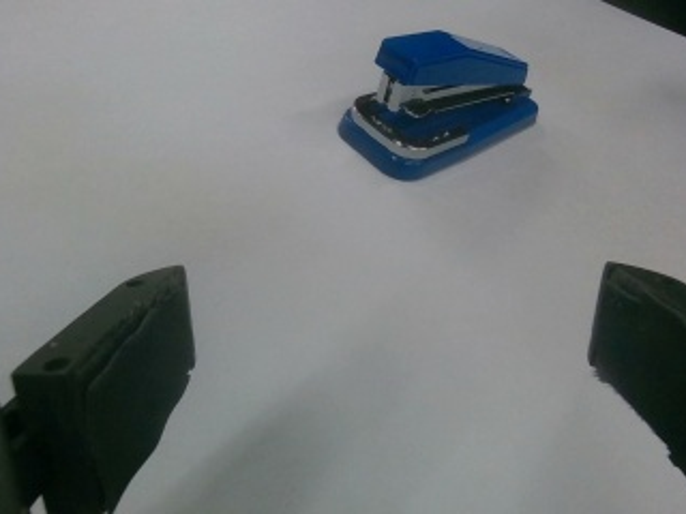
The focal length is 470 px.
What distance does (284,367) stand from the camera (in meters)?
0.154

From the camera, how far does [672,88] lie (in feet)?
1.276

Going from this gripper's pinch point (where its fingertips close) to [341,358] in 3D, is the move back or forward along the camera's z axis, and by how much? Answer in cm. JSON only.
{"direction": "forward", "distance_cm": 4.6}

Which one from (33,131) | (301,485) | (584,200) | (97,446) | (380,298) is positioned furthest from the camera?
(584,200)

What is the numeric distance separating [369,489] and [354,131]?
17.1 centimetres

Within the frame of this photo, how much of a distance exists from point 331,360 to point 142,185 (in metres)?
0.114

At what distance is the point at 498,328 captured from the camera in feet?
0.595

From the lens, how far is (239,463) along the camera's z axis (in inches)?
5.17

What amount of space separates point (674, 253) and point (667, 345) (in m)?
0.200

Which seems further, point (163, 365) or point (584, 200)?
point (584, 200)

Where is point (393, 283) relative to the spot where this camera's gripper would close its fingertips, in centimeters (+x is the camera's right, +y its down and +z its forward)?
(1.0, 0.3, 7.4)

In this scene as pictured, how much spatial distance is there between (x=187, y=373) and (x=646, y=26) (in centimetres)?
61.1

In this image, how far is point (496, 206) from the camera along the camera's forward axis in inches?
9.24

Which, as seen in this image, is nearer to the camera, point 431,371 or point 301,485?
point 301,485

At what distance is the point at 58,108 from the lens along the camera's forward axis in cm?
22.6

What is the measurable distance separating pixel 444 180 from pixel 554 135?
10.6 cm

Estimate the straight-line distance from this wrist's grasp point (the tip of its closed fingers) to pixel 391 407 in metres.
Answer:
0.056

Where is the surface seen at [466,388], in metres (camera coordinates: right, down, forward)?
(0.043, 0.046, 0.161)

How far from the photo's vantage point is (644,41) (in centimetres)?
46.3

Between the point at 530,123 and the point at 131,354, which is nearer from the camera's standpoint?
the point at 131,354

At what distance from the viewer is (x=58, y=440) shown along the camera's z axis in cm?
6.1

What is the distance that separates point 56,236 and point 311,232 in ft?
0.319

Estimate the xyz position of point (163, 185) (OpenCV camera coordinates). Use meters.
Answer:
(-0.078, -0.031, 0.203)

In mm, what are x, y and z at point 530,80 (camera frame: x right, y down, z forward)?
(142, -134, 349)

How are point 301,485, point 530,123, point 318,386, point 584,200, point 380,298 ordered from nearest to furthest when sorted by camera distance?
1. point 301,485
2. point 318,386
3. point 380,298
4. point 584,200
5. point 530,123

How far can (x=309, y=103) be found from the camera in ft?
0.885

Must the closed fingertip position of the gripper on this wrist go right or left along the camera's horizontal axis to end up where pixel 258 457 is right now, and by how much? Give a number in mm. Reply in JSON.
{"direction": "left", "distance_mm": 35}
